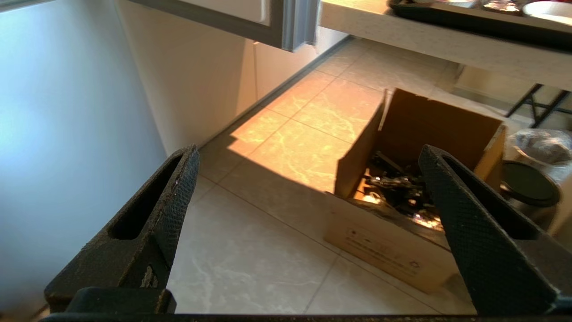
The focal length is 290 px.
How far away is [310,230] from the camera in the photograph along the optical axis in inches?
45.14

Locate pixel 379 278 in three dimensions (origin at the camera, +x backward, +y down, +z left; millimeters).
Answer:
(-1011, 411, -325)

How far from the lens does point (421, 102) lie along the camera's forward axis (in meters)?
1.115

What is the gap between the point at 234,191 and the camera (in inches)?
50.32

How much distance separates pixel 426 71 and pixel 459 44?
1.966m

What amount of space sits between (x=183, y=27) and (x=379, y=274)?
109.7cm

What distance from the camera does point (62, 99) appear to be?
712 millimetres

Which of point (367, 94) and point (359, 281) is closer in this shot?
point (359, 281)

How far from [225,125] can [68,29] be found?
821 mm

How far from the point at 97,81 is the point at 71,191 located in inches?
12.68

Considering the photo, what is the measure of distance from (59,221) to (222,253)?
0.507m

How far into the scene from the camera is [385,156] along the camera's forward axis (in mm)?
1317

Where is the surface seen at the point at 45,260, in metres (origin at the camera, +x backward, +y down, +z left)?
(-0.845, 0.292, 0.702)

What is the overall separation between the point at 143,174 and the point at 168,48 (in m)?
0.440

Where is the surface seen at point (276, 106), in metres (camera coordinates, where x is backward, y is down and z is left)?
(-1.754, -0.325, 0.059)

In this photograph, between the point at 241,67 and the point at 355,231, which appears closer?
the point at 355,231

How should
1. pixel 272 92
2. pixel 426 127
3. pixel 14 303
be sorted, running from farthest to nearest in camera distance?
pixel 272 92 → pixel 426 127 → pixel 14 303

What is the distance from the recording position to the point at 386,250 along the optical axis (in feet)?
3.079

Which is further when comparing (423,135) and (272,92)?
(272,92)

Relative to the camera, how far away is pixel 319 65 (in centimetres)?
214.4

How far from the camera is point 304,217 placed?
1.188 m

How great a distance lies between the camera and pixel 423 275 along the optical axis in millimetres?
923

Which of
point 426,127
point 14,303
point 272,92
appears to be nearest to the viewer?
point 14,303
